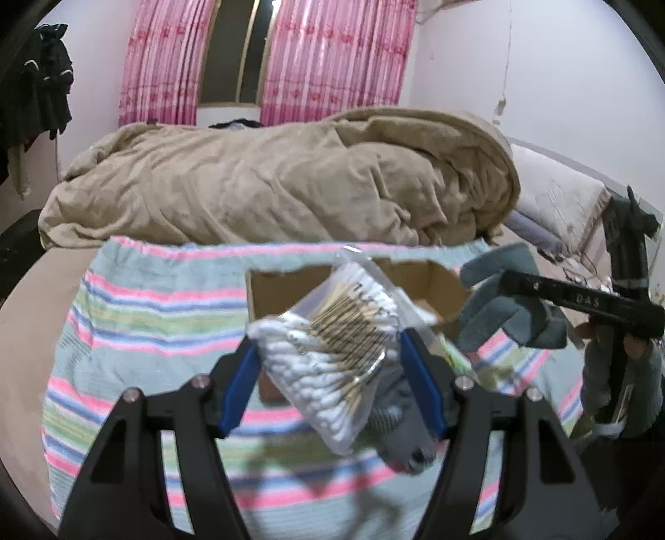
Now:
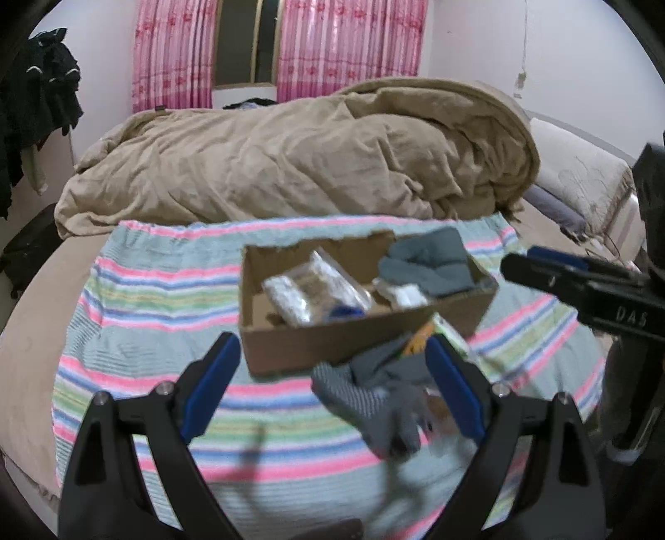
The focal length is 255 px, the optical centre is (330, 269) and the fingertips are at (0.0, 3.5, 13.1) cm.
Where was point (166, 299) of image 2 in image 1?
[161, 322]
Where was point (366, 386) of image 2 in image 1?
[380, 405]
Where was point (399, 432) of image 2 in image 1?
[419, 445]
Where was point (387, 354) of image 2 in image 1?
[398, 374]
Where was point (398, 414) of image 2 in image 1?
[415, 430]
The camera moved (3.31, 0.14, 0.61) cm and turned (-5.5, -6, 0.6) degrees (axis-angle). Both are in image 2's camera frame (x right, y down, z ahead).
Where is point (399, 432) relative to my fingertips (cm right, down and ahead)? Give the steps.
In image 1: (419, 445)
Lens distortion: too large to triangulate
Depth ~ 14.4 cm
Right of the camera ~ 4.7 cm
Down from the camera ~ 11.2 cm
Offset = (right, down, depth) - fingertips = (4.7, 11.2, 14.4) - (0.0, 3.5, 13.1) = (4.7, 7.7, 1.3) cm
Is that point where the fingertips would close? no
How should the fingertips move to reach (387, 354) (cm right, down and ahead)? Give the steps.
In image 1: (398, 374)
Lens distortion: small
With the camera's turn undone = (398, 374) rotated by (5.5, 6, -0.6) degrees = (426, 349)
Disparity in x = 426 - 387 = 39 px
Pixels from centre = 426 - 330 = 96 px
Depth = (focal length * move right - pixels from centre * move ahead) / disparity = (255 * 3.31 - 96 * 0.61) / 39 = (844.05 - 58.56) / 39 = 785.49 / 39 = 20.1 cm
Right of the camera ~ 4.7 cm
Down from the camera ~ 7.1 cm
Offset = (right, down, depth) - fingertips = (4.7, 7.1, 20.1) - (0.0, 3.5, 13.1) = (4.7, 3.6, 7.0) cm
Is that point where the fingertips would close? no
